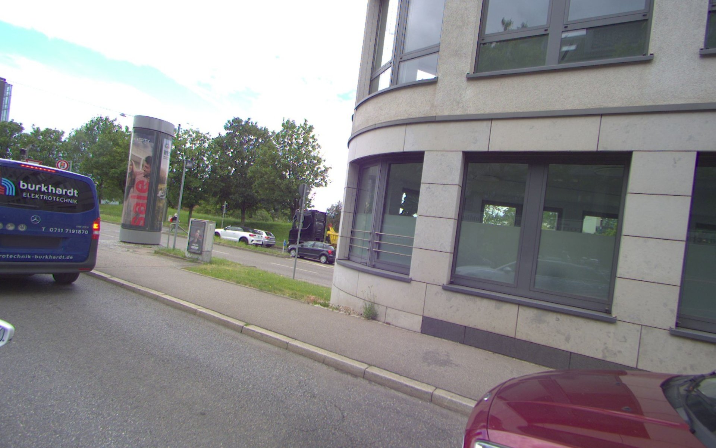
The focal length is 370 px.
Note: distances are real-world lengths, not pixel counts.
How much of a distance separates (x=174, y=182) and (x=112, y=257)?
3306 cm

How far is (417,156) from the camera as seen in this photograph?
20.5 ft

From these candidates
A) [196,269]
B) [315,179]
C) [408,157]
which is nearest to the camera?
[408,157]

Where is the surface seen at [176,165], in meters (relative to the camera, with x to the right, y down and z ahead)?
(-20.59, -7.38, 41.35)

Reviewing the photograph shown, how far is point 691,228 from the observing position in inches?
169

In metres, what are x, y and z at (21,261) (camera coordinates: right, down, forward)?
(-4.80, 0.37, 5.24)

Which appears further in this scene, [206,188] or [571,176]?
[206,188]

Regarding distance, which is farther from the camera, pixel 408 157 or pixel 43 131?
pixel 43 131

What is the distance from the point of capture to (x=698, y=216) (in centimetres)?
428

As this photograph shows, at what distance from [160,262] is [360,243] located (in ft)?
18.8

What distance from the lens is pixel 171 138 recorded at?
14980mm

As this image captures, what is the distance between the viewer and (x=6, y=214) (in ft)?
16.6

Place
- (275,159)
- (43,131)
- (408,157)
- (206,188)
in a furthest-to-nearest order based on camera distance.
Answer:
(43,131)
(206,188)
(275,159)
(408,157)

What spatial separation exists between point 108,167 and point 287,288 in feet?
135

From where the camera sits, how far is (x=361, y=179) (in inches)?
303

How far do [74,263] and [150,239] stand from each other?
9.49m

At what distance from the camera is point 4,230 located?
5.04 meters

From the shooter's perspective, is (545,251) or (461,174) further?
(461,174)

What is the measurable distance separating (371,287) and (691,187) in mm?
4411

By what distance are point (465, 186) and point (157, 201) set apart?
1319 centimetres

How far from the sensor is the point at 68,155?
51.1 meters

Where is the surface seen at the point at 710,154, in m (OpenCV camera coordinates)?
(4.07, -0.88, 4.27)

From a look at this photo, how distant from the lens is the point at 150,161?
14.3m
